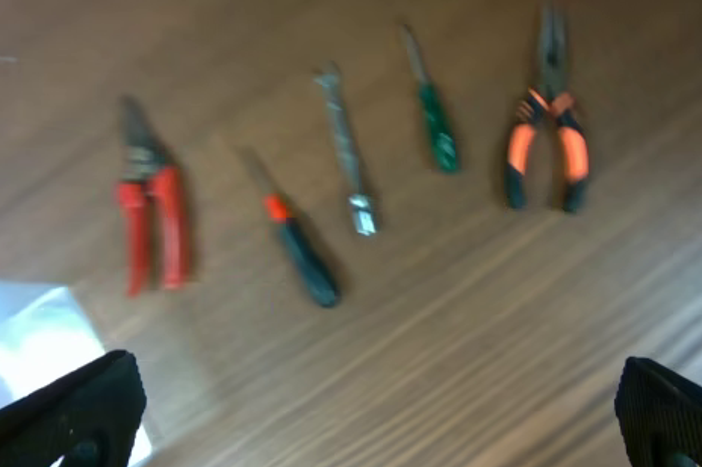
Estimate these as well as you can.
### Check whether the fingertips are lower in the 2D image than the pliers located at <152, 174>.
yes

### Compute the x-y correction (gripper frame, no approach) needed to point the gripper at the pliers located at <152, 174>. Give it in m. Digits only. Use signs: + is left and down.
[0.188, 0.078]

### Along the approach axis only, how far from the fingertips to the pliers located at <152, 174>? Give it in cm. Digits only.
30.2

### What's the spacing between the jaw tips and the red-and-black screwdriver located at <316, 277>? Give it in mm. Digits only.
277

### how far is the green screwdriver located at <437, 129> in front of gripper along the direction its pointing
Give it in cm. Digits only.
29.6

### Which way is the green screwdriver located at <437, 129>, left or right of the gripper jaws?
right

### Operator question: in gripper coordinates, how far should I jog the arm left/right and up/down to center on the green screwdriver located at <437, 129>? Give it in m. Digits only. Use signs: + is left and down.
[-0.044, 0.038]

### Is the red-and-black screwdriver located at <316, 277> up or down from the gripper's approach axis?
down

